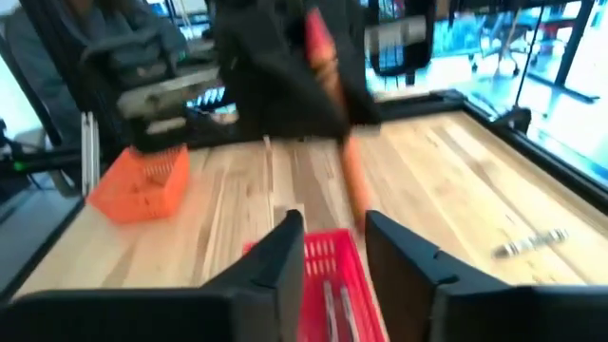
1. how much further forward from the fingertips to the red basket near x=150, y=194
28.7 cm
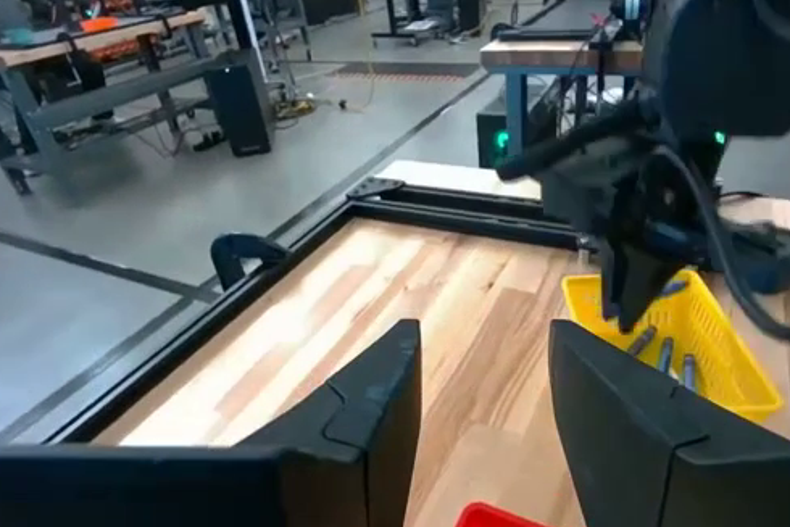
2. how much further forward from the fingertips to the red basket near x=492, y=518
11.7 cm
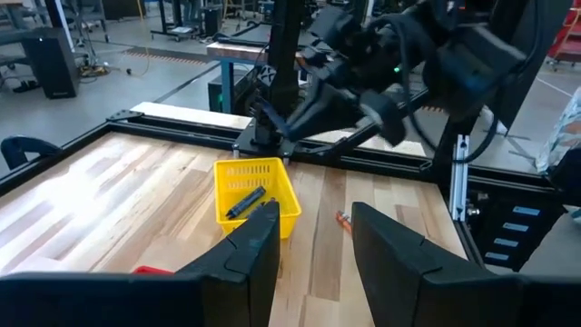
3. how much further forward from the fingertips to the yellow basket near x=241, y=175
38.1 cm
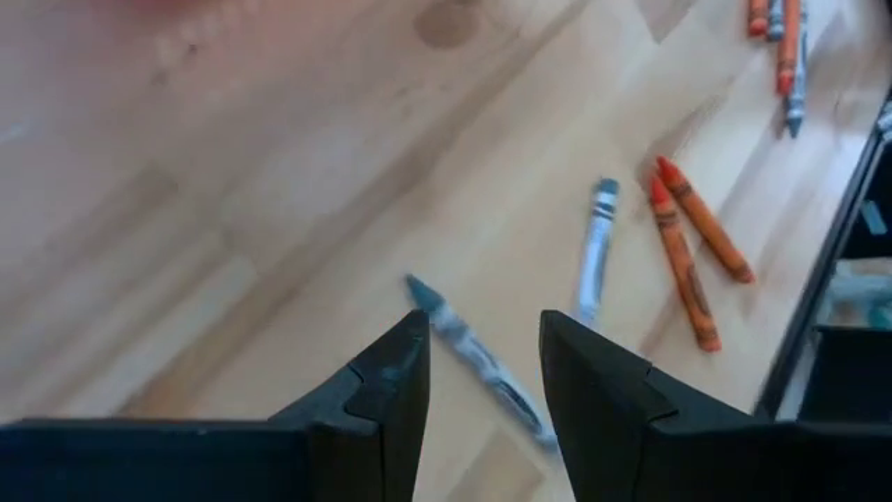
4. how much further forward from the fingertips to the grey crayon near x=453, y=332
4.1 cm
